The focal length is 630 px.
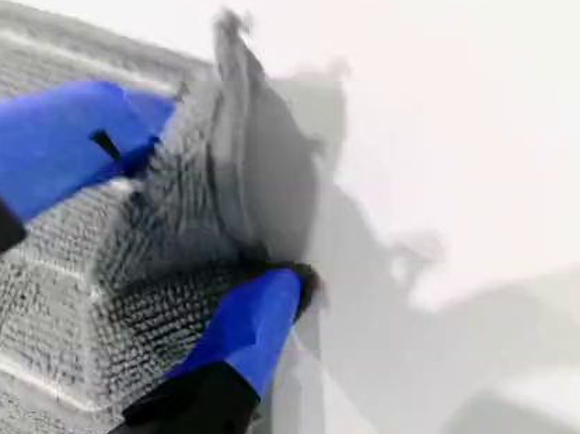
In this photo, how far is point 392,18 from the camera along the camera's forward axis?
0.381ft

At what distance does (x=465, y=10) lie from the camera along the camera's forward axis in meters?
0.11

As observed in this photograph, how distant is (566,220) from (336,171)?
46 mm

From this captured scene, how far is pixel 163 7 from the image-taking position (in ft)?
0.43

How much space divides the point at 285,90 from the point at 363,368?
0.213 feet

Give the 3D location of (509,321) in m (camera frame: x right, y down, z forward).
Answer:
(0.045, 0.022, 0.129)

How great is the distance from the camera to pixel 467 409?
0.454 feet

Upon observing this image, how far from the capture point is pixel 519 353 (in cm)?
13.0

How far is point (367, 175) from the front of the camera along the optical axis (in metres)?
0.13

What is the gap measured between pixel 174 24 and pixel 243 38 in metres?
0.01

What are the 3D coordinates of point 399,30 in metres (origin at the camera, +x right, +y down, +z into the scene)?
(0.020, -0.035, 0.116)

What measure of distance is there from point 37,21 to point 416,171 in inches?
3.47

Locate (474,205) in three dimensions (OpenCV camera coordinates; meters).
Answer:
(0.036, -0.002, 0.123)

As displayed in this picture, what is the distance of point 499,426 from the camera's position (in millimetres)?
137

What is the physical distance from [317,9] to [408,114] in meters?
0.03

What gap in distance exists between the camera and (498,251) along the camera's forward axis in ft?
0.41

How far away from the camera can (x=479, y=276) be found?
5.03 inches

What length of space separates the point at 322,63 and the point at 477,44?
0.03 m
